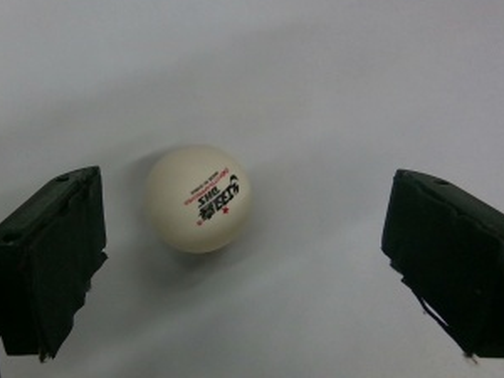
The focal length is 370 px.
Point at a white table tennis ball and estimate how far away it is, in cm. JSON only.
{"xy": [197, 195], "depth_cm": 11.7}
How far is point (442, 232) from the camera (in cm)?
7.6
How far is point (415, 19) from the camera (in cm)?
19.2
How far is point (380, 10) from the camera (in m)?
0.190
